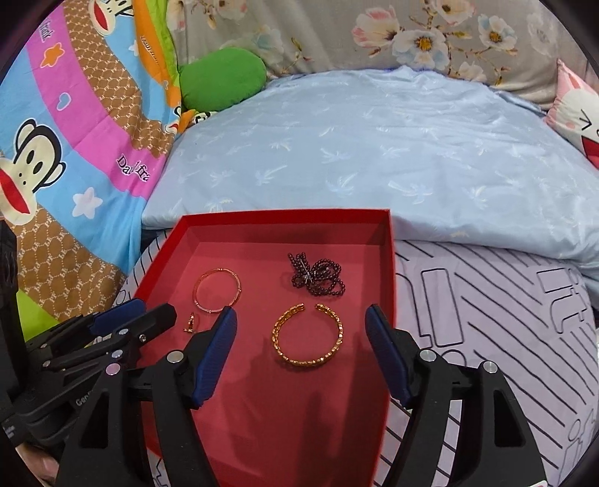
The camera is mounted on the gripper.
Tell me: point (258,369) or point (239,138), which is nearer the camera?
point (258,369)
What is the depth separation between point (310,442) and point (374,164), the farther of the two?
roughly 14.0 cm
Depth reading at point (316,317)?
roughly 19.6 cm
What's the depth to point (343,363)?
roughly 16.4 cm
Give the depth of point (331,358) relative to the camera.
roughly 16.9 cm
